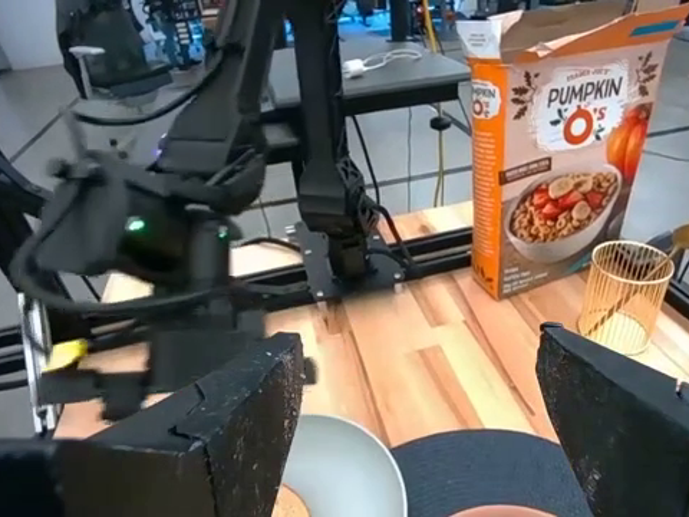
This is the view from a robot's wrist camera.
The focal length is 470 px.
Input: I want to know how far the point at <361, 451> is from the camera.
Output: The range from the camera to the point at <361, 451> is 16.2 inches.
Input: What is the range offset of the point at <0, 282> behind the point at <584, 23>?
Output: The distance from the camera to the point at <0, 282> exceeds that to the point at <584, 23> by 75.2 inches.
Input: Which one is closer to the lens, the point at <158, 170> or the point at <490, 145>, in this image?
Output: Of the point at <158, 170> and the point at <490, 145>, the camera is closer to the point at <158, 170>.
Input: how far behind the point at <332, 115>, depth-wise, is the point at <277, 220>?
Output: Along the optical axis, the point at <277, 220> is offset behind the point at <332, 115> by 80.3 inches.
Input: need distance the point at <490, 145> to the point at <332, 115>
Output: The vector from the point at <490, 145> to the point at <332, 115> has a length of 6.9 inches.
